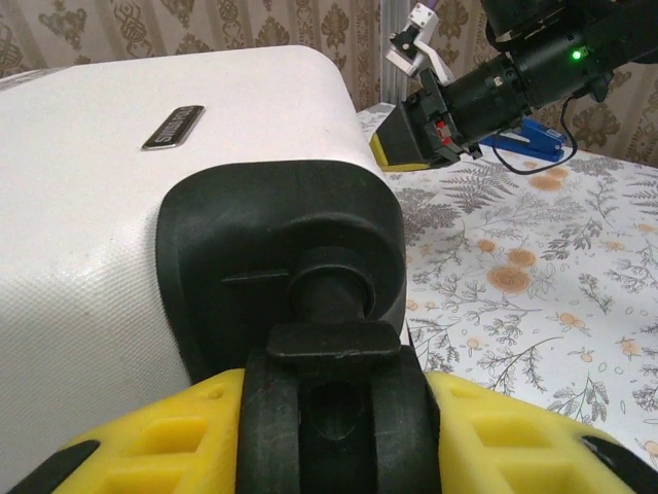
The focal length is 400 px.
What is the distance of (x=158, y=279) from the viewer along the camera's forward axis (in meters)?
0.111

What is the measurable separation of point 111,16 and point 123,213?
0.489m

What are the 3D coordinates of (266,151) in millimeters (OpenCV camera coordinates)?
(-24, -35, 146)

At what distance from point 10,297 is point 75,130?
0.114 meters

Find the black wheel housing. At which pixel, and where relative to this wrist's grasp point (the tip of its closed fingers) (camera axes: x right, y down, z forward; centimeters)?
[278,236], offset (-1.7, -3.8, 1.9)

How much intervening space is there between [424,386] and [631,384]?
316 millimetres

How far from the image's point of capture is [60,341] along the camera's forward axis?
0.343 feet

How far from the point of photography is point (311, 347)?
7.8 centimetres

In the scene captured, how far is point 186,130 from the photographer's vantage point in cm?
16.6

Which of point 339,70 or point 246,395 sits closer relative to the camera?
point 246,395

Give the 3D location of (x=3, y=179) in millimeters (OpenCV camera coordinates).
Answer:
(-118, -24, 142)

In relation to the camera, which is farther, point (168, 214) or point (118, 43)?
point (118, 43)

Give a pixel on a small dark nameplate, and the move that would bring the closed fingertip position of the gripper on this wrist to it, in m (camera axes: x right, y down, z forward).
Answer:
[173, 127], offset (-0.069, -0.085, 0.075)

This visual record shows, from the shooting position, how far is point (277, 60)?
0.264 meters

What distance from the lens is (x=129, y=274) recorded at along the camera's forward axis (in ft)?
0.358

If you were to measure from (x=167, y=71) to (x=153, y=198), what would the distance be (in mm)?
182

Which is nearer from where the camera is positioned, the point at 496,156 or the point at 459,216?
the point at 459,216

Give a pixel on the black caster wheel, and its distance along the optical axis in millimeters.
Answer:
(339, 400), 79 millimeters

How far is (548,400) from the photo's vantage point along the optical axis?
0.298 meters

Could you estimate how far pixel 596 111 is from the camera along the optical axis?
0.618 metres
